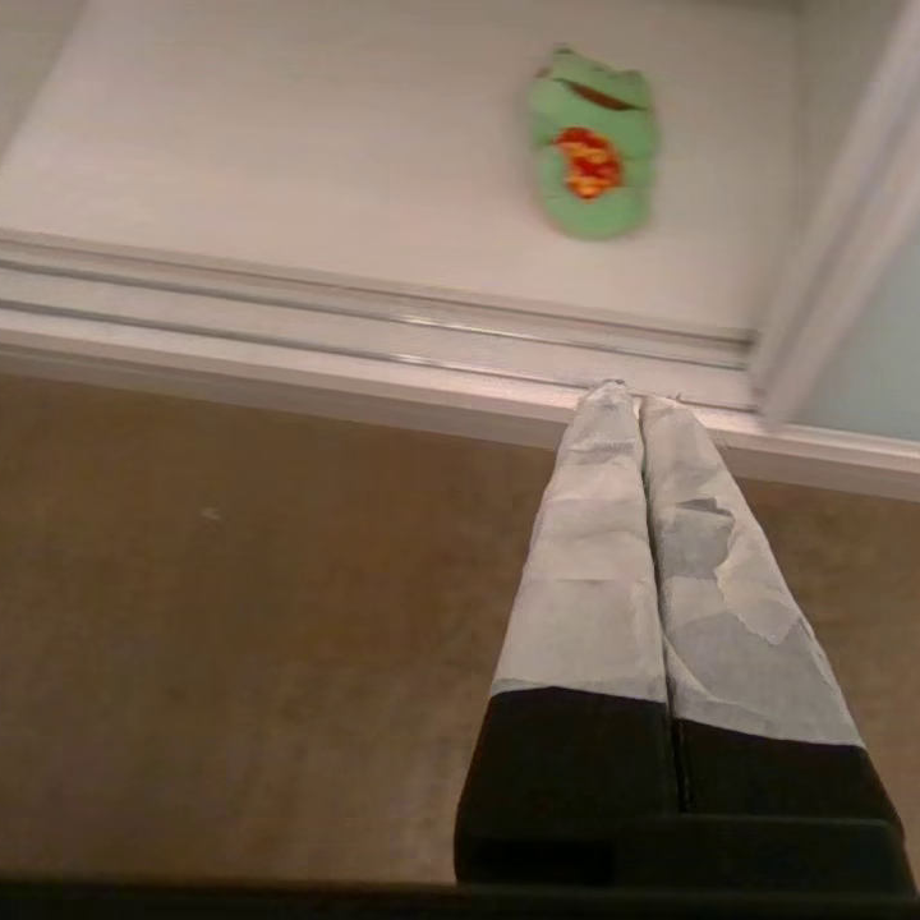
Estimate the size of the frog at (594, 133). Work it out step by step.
Physical size ≈ 16.6 cm
Endpoints: (586, 58), (606, 238)
Size in the image = sqrt((606 - 586)^2 + (238 - 58)^2) = 181 px
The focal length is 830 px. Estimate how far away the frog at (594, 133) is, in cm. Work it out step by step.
Distance = focal length * physical size / size in the image = 830 * 16.6 / 181 = 76.1 cm
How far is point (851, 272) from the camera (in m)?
0.500
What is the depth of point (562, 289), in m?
0.737
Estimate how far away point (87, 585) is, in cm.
69.3
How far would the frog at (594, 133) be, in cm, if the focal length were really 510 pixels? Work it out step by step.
Distance = focal length * physical size / size in the image = 510 * 16.6 / 181 = 46.8 cm
